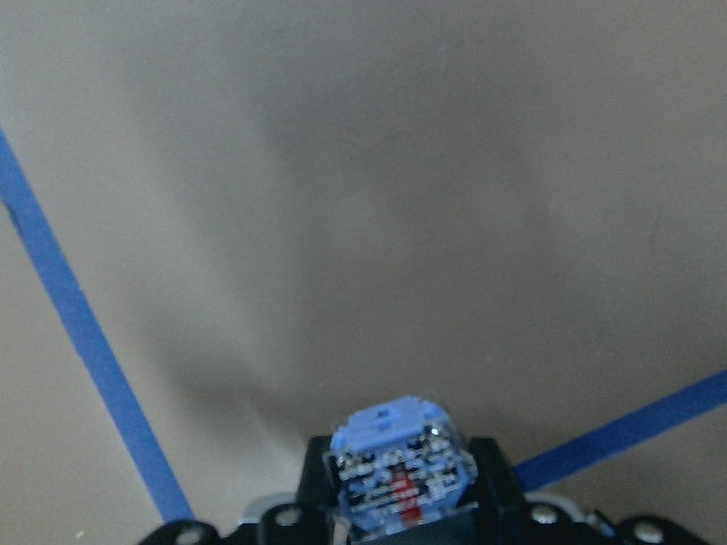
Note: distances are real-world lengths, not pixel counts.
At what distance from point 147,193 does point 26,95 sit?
0.156ft

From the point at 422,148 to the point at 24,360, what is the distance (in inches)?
5.57

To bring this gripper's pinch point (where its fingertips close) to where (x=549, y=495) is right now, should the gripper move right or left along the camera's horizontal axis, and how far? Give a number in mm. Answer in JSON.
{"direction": "right", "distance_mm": 44}

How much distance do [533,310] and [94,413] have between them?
14.2 centimetres

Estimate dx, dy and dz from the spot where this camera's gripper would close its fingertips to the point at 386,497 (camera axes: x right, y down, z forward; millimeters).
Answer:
(-7, -1, -26)

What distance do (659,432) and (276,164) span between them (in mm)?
144

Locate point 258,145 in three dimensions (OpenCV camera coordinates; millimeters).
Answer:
(-34, -38, 160)

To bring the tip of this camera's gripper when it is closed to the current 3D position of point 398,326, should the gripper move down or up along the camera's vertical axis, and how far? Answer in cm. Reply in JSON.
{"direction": "up", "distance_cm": 4.2}

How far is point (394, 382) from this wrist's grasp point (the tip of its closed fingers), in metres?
0.025

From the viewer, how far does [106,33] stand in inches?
6.25

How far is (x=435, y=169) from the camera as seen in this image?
16.0 cm

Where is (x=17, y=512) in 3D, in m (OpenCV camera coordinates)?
(-0.114, 0.079, 0.170)

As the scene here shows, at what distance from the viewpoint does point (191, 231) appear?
162 millimetres

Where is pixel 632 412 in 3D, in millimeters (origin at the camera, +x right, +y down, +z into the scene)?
(82, 44, 162)

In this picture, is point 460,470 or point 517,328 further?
point 517,328

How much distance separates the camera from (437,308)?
0.162 m

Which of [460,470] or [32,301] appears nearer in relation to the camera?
[460,470]

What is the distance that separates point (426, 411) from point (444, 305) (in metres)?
0.033

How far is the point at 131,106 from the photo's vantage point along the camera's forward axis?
0.525 ft

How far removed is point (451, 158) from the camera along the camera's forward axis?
159 millimetres

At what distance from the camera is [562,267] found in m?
0.160

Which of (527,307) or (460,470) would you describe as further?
(527,307)

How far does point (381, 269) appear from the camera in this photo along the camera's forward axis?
16.2cm

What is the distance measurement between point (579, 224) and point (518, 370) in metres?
0.048

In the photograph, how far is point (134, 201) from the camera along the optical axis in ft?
0.532
